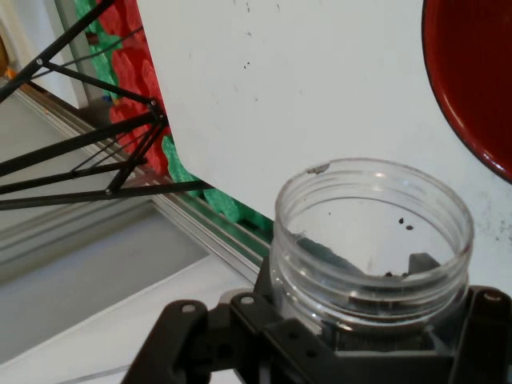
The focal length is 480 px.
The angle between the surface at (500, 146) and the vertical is 16 deg.
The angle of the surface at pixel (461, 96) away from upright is 20 deg.
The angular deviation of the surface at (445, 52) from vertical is 18 deg.
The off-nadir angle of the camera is 64 deg.
